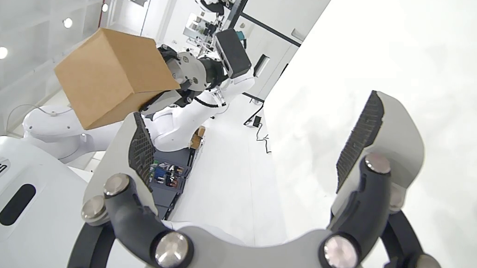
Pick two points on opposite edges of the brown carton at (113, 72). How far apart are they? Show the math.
Physical size ≈ 12.1 cm
Endpoints: (68, 98), (156, 48)
Apparent size = √((156 - 68)² + (98 - 48)²) = 101 px
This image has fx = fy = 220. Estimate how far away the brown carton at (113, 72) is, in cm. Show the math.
Depth = focal length · physical size / apparent size = 220 · 12.1 / 101 = 26.4 cm
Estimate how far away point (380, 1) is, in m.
0.46
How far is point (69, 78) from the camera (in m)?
0.24
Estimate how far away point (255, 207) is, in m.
2.06
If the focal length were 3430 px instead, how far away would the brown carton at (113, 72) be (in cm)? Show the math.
Depth = focal length · physical size / apparent size = 3430 · 12.1 / 101 = 410.9 cm
